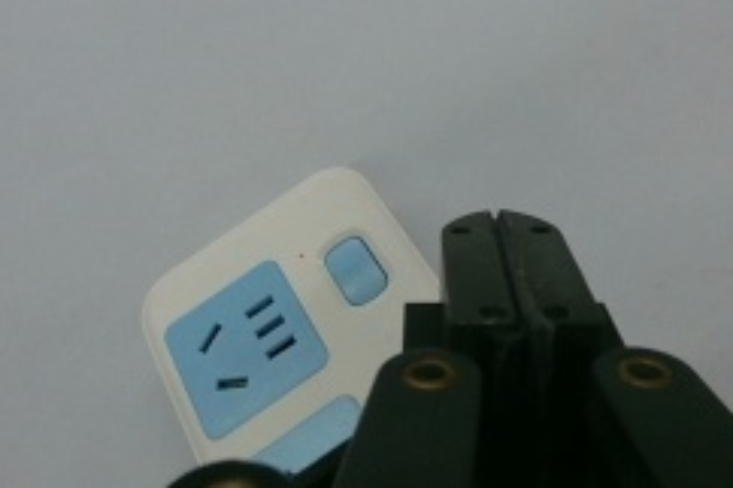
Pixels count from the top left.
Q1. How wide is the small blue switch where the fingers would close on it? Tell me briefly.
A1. My estimate is 0.5 inches.

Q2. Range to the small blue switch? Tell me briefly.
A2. Estimated at 6.5 inches.

